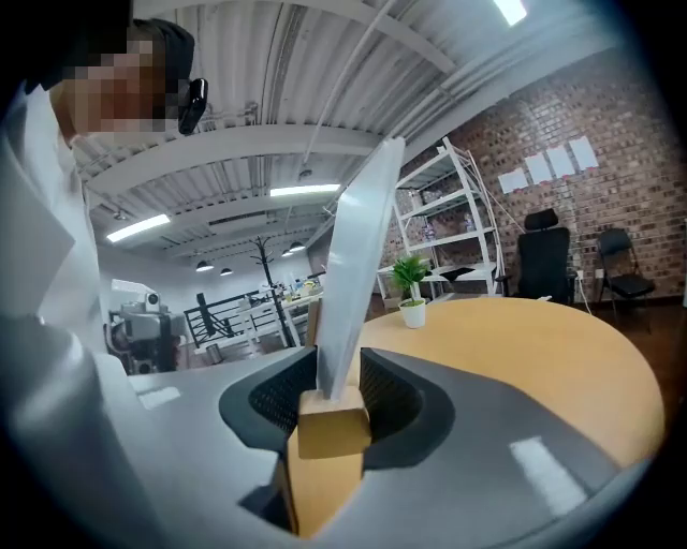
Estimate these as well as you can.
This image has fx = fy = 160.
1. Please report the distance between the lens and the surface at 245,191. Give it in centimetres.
312.3 centimetres
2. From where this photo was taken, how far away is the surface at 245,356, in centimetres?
262.0 centimetres
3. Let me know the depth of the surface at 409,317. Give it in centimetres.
59.8 centimetres
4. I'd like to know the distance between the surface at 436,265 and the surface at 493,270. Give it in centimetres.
104.2 centimetres
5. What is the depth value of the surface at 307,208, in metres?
4.773 metres
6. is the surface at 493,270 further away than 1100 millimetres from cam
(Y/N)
Y
